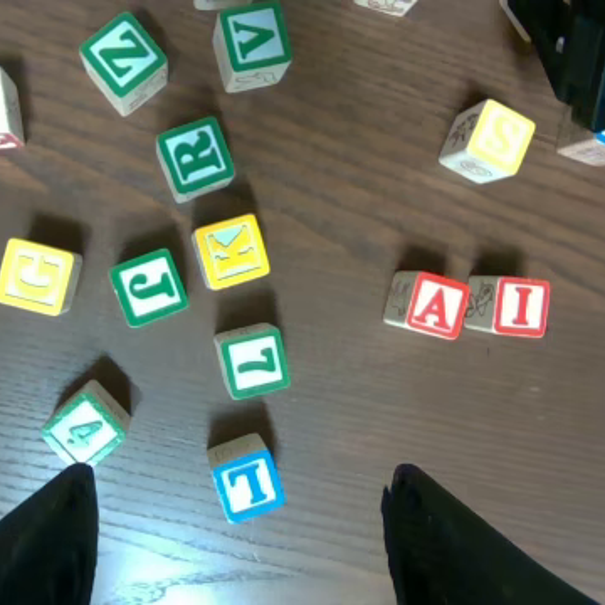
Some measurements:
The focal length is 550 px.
<question>left/right distance from the fingertips to the green block at (150, 288)
[A] left 40 mm
[B] right 40 mm</question>
<answer>[A]</answer>
<question>In which direction and by how much should the end effector translate sideways to align with the yellow block at (227, 242)? Roughly is fine.</question>
<answer>Left 4 mm</answer>
<question>how far forward along the approach axis is the green block at (150, 288) relative to the finger tips
[A] 743 mm
[B] 161 mm
[C] 268 mm
[D] 446 mm</question>
<answer>[B]</answer>
